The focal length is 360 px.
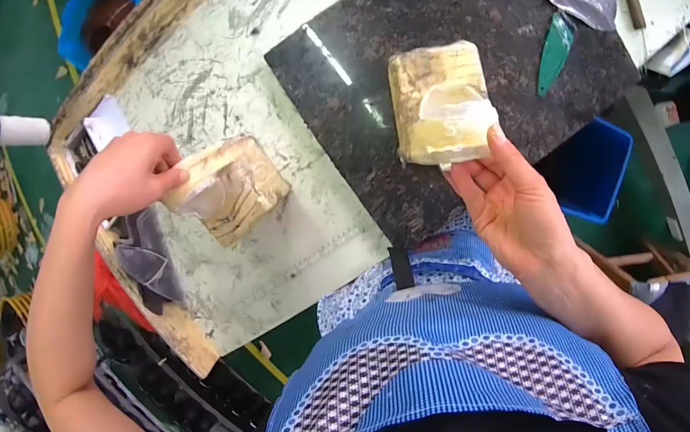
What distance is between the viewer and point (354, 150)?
49.2 cm

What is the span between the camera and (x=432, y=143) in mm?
290

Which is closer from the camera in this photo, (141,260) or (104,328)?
(141,260)

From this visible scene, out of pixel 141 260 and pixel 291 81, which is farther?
pixel 141 260

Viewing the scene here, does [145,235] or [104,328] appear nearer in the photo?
[145,235]

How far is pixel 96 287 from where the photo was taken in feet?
2.644

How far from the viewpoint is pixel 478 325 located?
0.275 meters

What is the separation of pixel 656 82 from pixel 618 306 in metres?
0.573

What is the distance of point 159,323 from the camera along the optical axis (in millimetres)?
573

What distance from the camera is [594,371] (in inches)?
7.66

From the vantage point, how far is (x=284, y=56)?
1.552 ft

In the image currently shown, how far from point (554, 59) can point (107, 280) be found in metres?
1.120

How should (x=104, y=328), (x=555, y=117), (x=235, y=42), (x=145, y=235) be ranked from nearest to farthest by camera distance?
(x=555, y=117)
(x=235, y=42)
(x=145, y=235)
(x=104, y=328)

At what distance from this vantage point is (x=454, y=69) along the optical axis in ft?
1.119

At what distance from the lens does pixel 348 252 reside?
55.9 centimetres

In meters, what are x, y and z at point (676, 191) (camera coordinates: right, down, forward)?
(1.223, -0.032, 0.904)

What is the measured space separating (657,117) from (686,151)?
1.448 feet

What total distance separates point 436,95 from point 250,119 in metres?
0.312

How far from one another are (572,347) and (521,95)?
0.361 meters

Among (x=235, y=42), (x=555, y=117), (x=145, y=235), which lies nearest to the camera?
(x=555, y=117)

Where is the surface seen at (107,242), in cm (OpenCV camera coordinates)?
(-44.5, 6.7, 56.2)

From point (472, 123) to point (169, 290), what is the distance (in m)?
0.589

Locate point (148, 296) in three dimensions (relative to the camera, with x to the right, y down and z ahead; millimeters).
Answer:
(-363, 159, 578)
